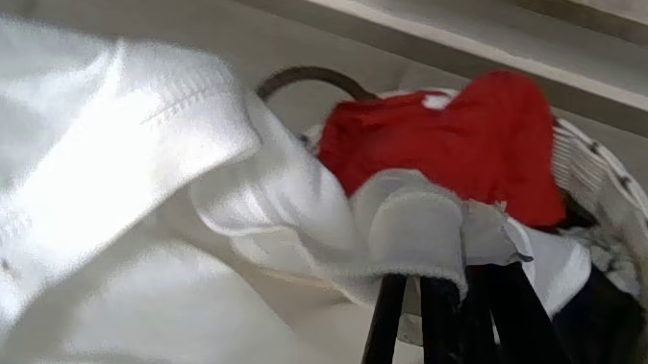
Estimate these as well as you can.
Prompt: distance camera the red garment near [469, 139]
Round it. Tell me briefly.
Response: From the viewpoint of this photo, the red garment near [469, 139] is 48 centimeters away.

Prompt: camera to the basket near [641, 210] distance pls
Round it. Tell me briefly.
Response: Looking through the camera, the basket near [641, 210] is about 48 centimeters away.

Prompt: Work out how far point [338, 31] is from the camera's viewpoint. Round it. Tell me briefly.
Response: The range from the camera to point [338, 31] is 95 centimeters.

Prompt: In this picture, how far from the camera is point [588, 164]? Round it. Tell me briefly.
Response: The depth of point [588, 164] is 52 centimeters.

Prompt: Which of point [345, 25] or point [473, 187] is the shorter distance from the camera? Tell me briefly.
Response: Point [345, 25] and point [473, 187] differ in depth, and the closer of them is point [473, 187].

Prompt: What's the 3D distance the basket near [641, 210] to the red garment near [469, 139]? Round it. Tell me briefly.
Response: From the basket near [641, 210] to the red garment near [469, 139] it is 15 centimeters.

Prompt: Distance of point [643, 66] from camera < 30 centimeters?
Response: no

